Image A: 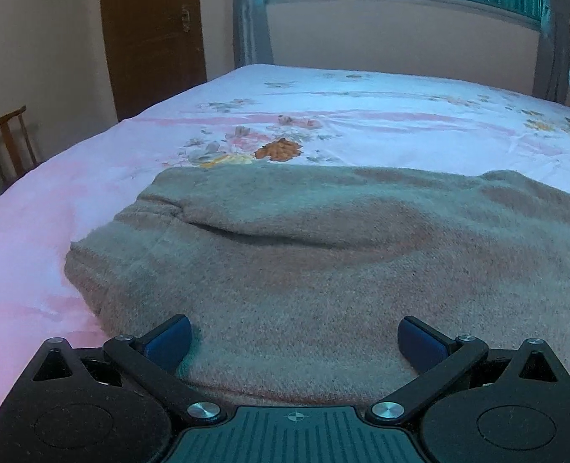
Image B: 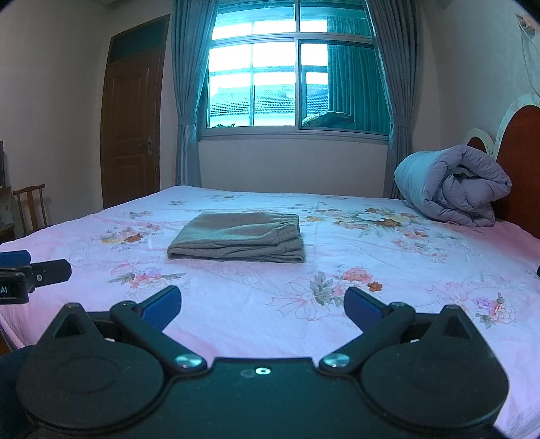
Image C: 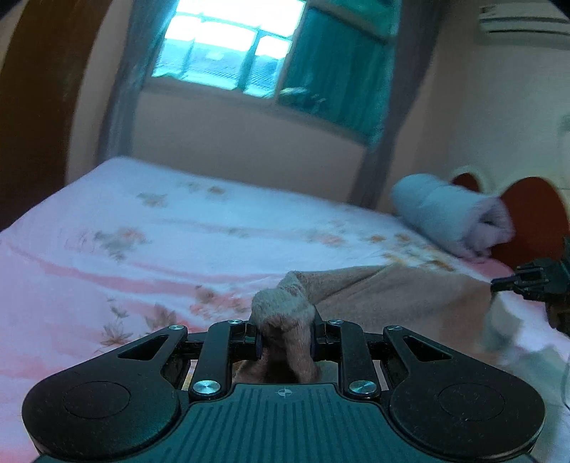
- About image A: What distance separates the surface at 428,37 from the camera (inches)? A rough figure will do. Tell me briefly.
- Looks like 51 inches.
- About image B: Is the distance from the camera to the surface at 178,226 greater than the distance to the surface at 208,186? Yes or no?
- no
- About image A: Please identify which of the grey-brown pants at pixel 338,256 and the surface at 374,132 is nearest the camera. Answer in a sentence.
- The grey-brown pants at pixel 338,256 are closer.
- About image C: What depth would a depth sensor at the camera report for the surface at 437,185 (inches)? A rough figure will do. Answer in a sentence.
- The depth is 46 inches.
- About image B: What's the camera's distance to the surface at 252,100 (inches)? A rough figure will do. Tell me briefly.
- About 78 inches from the camera.
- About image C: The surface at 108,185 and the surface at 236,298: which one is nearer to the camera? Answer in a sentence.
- I'd say the surface at 236,298.
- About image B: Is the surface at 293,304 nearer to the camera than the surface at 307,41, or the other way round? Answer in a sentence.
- It's the surface at 293,304.
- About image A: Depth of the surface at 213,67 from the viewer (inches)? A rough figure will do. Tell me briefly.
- 66 inches from the camera.
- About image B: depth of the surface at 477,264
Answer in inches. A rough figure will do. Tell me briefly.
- 19 inches.
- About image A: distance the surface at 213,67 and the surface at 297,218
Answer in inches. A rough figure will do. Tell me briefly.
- Straight line: 72 inches.
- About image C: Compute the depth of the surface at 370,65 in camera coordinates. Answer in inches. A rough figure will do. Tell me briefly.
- Somewhere near 64 inches.
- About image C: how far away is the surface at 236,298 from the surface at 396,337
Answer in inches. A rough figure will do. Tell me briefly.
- Approximately 12 inches.
